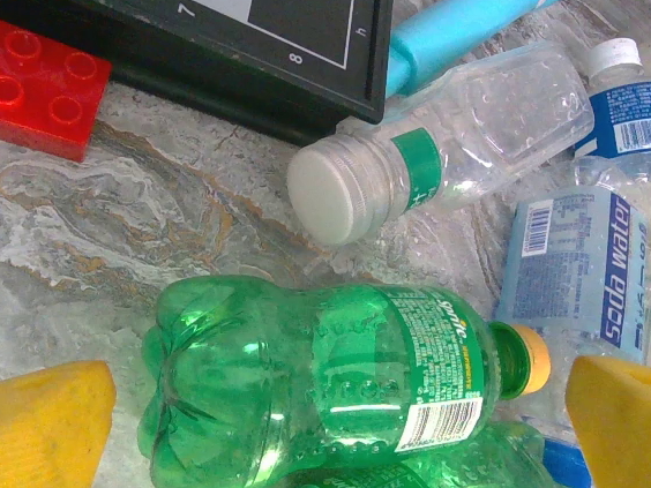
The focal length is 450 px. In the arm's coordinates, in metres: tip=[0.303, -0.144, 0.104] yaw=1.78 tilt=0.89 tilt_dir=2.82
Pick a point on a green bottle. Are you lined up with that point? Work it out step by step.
Green bottle: at (283, 381)
Going straight down, the gripper lands at: (270, 376)
Gap right in the picture: about 0.004 m
Gap up in the picture: about -0.002 m
Picture right, in the arm's axes = (cos(yaw), sin(yaw)) = (cos(1.78), sin(1.78)) = (-0.208, 0.978)
Picture up, in the arm's axes = (-sin(yaw), cos(yaw)) = (-0.978, -0.208)
Move = gap right * picture right + gap up * picture up = 0.004 * (-0.208, 0.978) + (-0.002) * (-0.978, -0.208) = (0.001, 0.004) m
New position = tip + move = (0.303, -0.144) + (0.001, 0.004) = (0.304, -0.140) m
Distance to move = sqrt(0.001^2 + 0.004^2) = 0.004 m
Lined up (within 0.02 m)? 0.004 < 0.02, so yes
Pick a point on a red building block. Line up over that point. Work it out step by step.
Red building block: at (29, 91)
Going straight down, the gripper lands at: (270, 376)
Gap right in the picture: about -0.069 m
Gap up in the picture: about 0.081 m
Picture right, in the arm's axes = (cos(yaw), sin(yaw)) = (cos(1.78), sin(1.78)) = (-0.208, 0.978)
Picture up, in the arm's axes = (-sin(yaw), cos(yaw)) = (-0.978, -0.208)
Move = gap right * picture right + gap up * picture up = -0.069 * (-0.208, 0.978) + 0.081 * (-0.978, -0.208) = (-0.065, -0.084) m
New position = tip + move = (0.303, -0.144) + (-0.065, -0.084) = (0.238, -0.228) m
Distance to move = sqrt((-0.065)^2 + (-0.084)^2) = 0.106 m
Lined up before the move (within 0.02 m)? 0.106 >= 0.02, so no
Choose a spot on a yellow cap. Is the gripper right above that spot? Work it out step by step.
Yellow cap: at (537, 348)
Going straight down, the gripper lands at: (270, 376)
Gap right in the picture: about 0.126 m
Gap up in the picture: about 0.007 m
Picture right, in the arm's axes = (cos(yaw), sin(yaw)) = (cos(1.78), sin(1.78)) = (-0.208, 0.978)
Picture up, in the arm's axes = (-sin(yaw), cos(yaw)) = (-0.978, -0.208)
Move = gap right * picture right + gap up * picture up = 0.126 * (-0.208, 0.978) + 0.007 * (-0.978, -0.208) = (-0.033, 0.122) m
New position = tip + move = (0.303, -0.144) + (-0.033, 0.122) = (0.270, -0.022) m
Distance to move = sqrt((-0.033)^2 + 0.122^2) = 0.126 m
Lined up (within 0.02 m)? 0.126 >= 0.02, so no
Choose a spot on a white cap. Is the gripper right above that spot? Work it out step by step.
White cap: at (619, 51)
Going straight down, the gripper lands at: (270, 376)
Gap right in the picture: about 0.243 m
Gap up in the picture: about 0.197 m
Picture right, in the arm's axes = (cos(yaw), sin(yaw)) = (cos(1.78), sin(1.78)) = (-0.208, 0.978)
Picture up, in the arm's axes = (-sin(yaw), cos(yaw)) = (-0.978, -0.208)
Move = gap right * picture right + gap up * picture up = 0.243 * (-0.208, 0.978) + 0.197 * (-0.978, -0.208) = (-0.243, 0.197) m
New position = tip + move = (0.303, -0.144) + (-0.243, 0.197) = (0.060, 0.053) m
Distance to move = sqrt((-0.243)^2 + 0.197^2) = 0.313 m
Lined up (within 0.02 m)? 0.313 >= 0.02, so no
